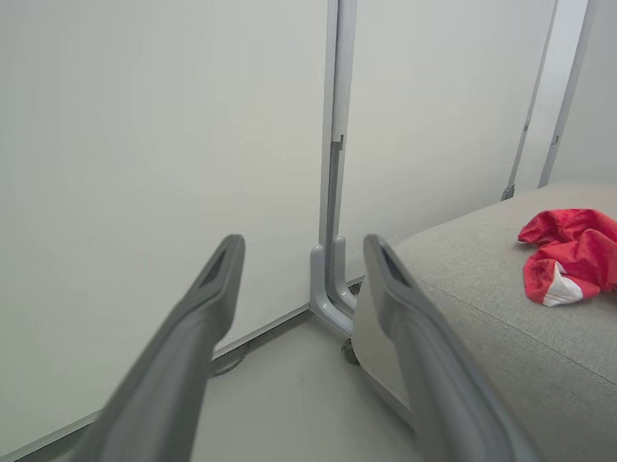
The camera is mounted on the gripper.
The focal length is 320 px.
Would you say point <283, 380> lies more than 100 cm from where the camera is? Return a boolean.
false
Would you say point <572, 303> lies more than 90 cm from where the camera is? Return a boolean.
false
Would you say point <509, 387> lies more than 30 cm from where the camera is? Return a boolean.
true
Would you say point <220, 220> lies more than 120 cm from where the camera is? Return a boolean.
false
